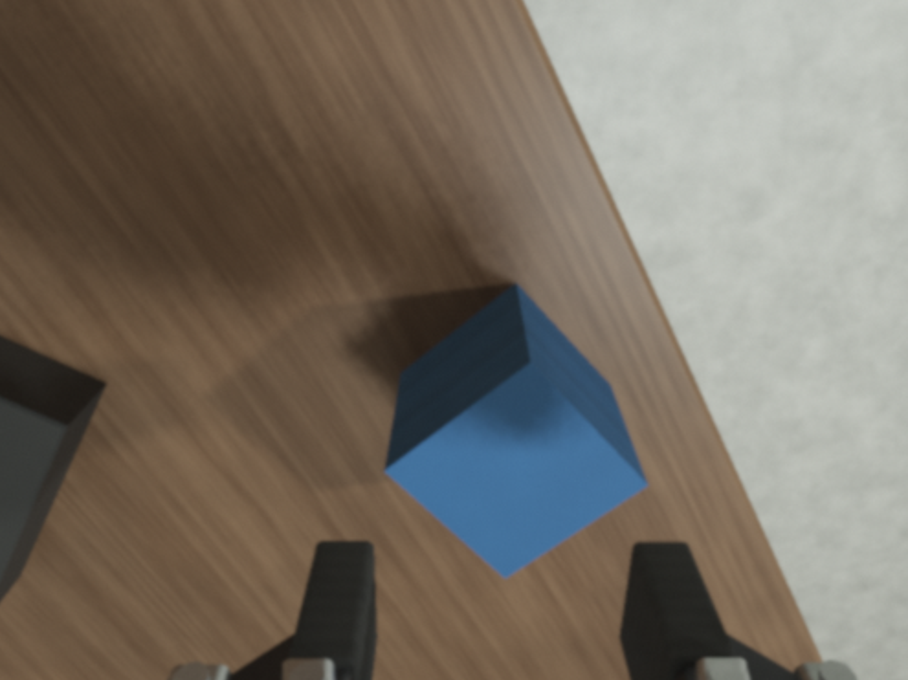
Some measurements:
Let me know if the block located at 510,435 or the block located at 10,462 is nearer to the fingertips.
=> block located at 510,435
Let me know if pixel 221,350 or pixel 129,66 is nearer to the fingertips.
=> pixel 221,350
